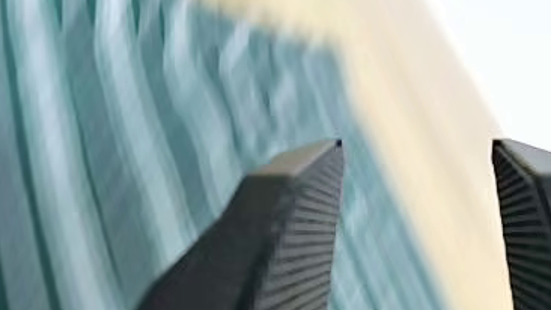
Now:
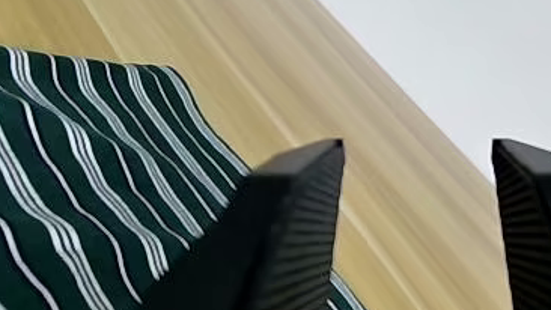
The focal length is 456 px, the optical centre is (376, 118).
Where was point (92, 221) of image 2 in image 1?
moved
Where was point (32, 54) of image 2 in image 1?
moved
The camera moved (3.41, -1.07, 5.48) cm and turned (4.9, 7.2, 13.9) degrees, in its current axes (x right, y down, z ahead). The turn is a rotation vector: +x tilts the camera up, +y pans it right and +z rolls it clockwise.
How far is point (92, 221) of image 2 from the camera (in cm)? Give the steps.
Match in image 1: it moved, so can't triangulate
Depth ≈ 18.2 cm
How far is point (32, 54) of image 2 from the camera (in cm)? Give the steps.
Match in image 1: it moved, so can't triangulate
Depth ≈ 23.0 cm
